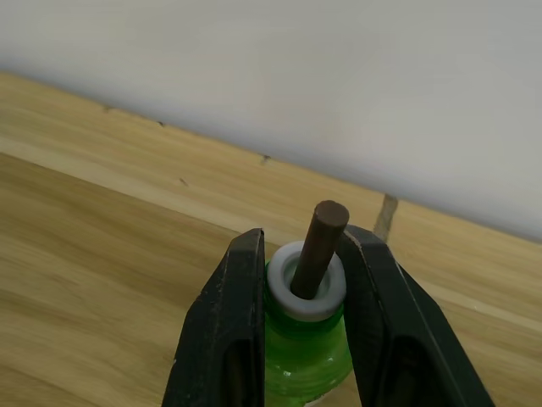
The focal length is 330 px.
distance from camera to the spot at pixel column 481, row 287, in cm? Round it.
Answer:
15 cm.
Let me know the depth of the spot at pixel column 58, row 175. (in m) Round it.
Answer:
0.17 m.
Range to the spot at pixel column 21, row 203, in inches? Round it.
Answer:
6 in.
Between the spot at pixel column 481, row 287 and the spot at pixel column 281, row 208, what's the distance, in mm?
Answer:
103 mm.
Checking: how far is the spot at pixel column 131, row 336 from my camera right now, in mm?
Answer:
127 mm.
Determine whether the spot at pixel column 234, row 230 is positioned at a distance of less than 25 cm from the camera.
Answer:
Yep.
